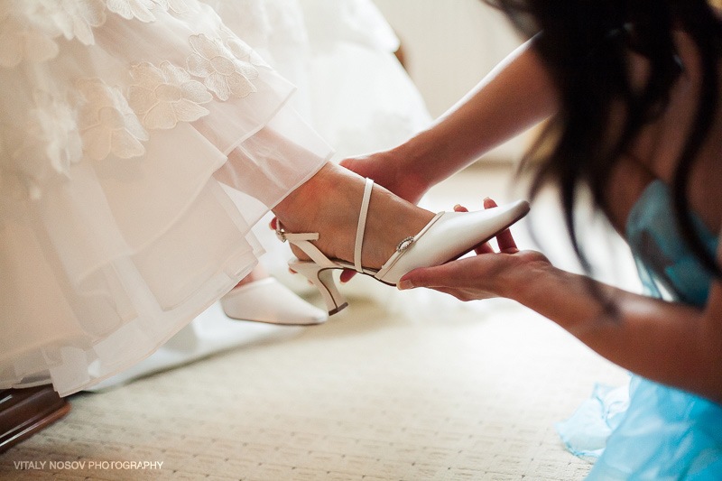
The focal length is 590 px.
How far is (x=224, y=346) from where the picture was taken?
1089mm

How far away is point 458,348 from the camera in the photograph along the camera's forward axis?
3.47ft

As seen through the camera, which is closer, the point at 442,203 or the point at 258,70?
the point at 258,70

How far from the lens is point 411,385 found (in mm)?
928

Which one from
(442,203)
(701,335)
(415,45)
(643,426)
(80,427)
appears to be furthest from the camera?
(415,45)

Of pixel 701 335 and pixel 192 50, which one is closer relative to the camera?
pixel 701 335

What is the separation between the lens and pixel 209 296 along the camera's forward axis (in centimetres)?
70

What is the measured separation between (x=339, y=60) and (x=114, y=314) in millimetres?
771

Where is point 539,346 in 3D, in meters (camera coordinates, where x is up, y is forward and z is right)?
(-0.19, 1.05, 0.32)

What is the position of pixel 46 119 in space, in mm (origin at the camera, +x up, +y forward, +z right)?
(122, 596, -316)

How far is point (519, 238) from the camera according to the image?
4.83ft

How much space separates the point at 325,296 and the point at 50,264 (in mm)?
354

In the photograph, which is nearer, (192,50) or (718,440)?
(718,440)

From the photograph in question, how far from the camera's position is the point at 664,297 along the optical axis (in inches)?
24.8

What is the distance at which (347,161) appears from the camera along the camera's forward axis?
0.85 meters

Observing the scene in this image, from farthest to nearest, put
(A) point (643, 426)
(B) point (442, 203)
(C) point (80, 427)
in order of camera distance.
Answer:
(B) point (442, 203) > (C) point (80, 427) > (A) point (643, 426)

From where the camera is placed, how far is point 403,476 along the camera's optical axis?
0.70m

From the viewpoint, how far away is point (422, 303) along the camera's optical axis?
47.2 inches

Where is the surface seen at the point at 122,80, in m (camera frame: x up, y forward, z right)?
(0.17, 0.64, -0.26)

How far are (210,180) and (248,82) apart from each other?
5.1 inches

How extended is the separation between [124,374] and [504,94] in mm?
736

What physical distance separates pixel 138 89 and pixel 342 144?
1.92 ft

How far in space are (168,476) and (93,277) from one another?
27cm
